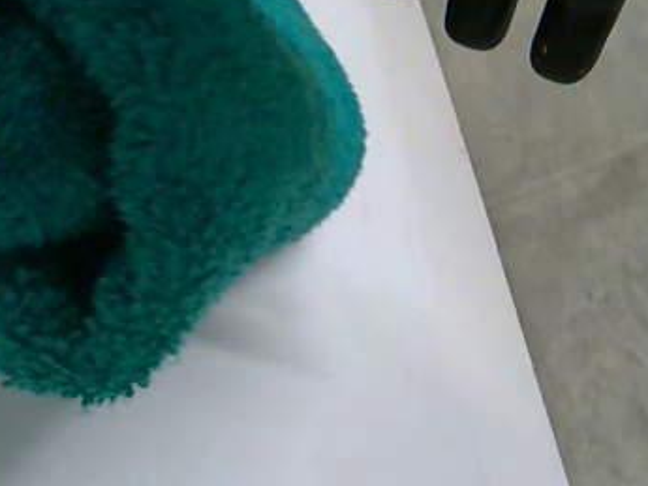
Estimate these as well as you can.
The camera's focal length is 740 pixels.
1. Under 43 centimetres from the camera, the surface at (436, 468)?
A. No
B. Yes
B
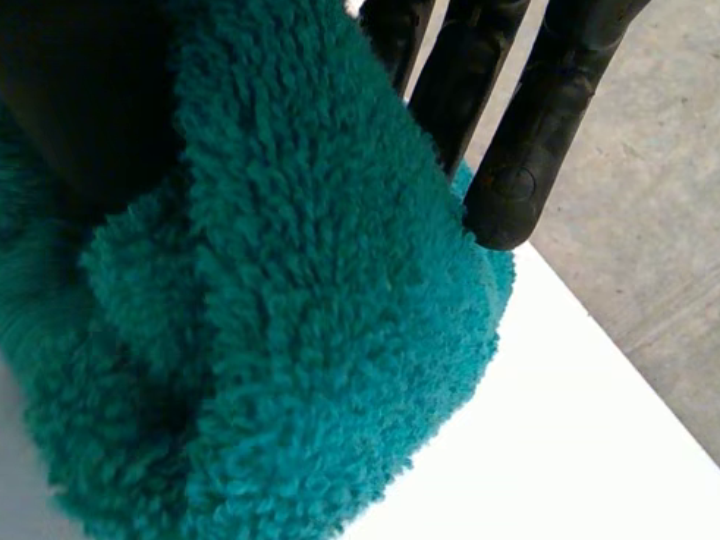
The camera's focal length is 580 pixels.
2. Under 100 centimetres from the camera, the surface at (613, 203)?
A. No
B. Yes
B
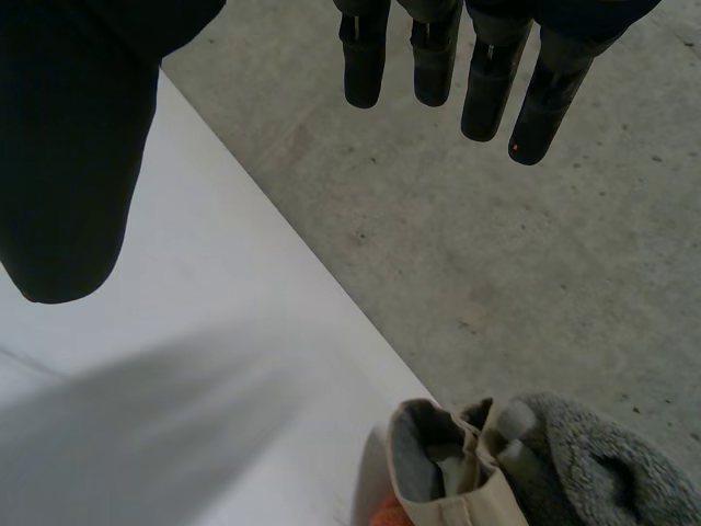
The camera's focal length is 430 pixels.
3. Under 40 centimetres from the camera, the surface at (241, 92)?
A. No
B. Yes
A
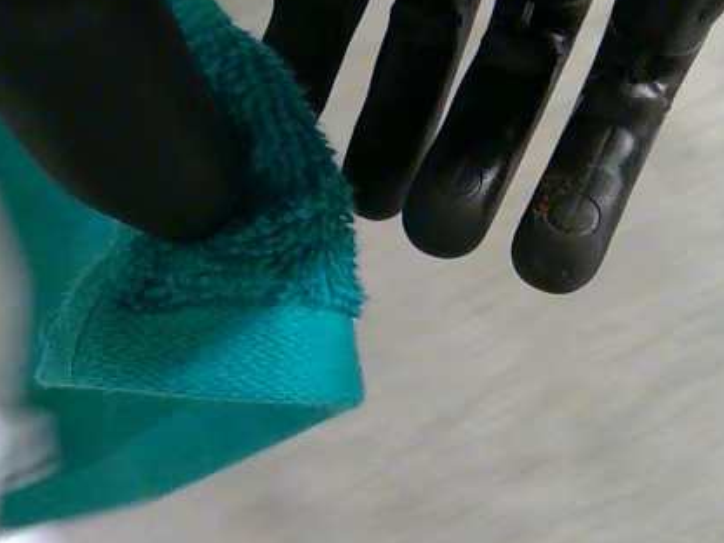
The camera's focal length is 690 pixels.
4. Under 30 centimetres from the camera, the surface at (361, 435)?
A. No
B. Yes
A
